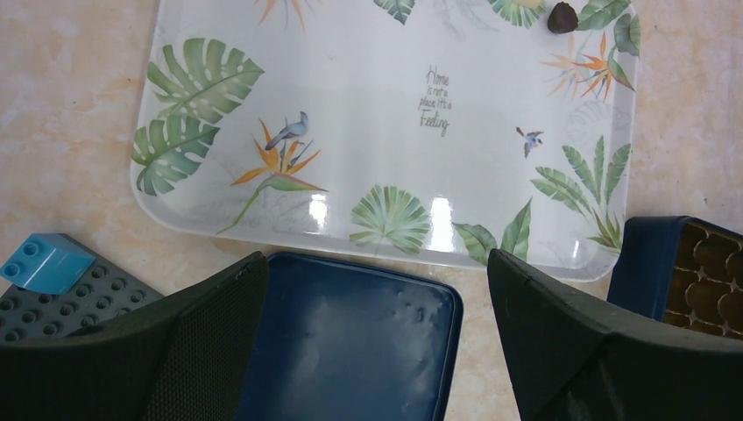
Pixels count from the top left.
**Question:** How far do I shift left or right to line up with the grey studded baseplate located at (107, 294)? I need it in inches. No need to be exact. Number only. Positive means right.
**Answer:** -8

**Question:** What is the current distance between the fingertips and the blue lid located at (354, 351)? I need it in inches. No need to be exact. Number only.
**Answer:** 8

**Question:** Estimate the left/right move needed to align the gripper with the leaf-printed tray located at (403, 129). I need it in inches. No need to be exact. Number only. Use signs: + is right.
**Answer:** 1

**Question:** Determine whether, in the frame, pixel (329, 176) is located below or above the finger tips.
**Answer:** above

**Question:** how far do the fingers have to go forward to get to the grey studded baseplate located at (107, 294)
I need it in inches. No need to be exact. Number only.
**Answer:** 2

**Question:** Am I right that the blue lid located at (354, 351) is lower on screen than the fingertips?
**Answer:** yes

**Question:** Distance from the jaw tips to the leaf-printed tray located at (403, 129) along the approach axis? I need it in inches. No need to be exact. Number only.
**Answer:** 8

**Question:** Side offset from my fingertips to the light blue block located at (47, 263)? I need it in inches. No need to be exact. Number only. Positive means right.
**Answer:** -9

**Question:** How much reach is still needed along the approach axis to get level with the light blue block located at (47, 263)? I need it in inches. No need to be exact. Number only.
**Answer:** 2

